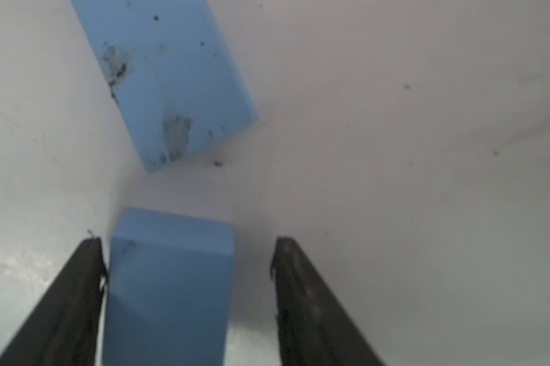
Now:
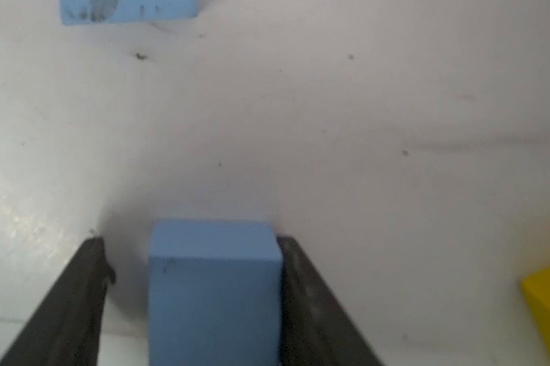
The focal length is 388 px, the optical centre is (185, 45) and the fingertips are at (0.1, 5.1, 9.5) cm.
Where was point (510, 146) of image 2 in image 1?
out of view
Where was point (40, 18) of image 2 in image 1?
[123, 167]
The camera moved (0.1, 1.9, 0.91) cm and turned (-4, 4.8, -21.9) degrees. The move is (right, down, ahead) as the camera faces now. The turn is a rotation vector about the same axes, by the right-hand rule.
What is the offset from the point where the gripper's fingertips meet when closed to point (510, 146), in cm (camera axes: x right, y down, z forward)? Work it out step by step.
Match in image 1: out of view, so can't triangulate
Depth by eye ≈ 9.6 cm
Right of the camera ≈ 8.0 cm
Down from the camera ≈ 2.3 cm
From the fingertips = (right, down, depth) - fingertips = (8.0, 2.3, 9.6) - (0.1, 5.1, 9.5) = (7.9, -2.8, 0.1) cm
Would closing now pinch that exact spot? no
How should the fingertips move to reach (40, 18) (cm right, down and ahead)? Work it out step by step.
Match in image 1: (123, 167)
Lens distortion: small, but non-square pixels can throw off triangulation
Depth by eye ≈ 9.4 cm
Right of the camera = (x - centre x) · depth / focal length = (40 - 185) · 9.4 / 388 = -3.5 cm
Down from the camera = (y - centre y) · depth / focal length = (18 - 45) · 9.4 / 388 = -0.7 cm
From the fingertips = (right, down, depth) - fingertips = (-3.5, -0.7, 9.4) - (0.1, 5.1, 9.5) = (-3.6, -5.8, -0.1) cm
Would closing now pinch that exact spot? no
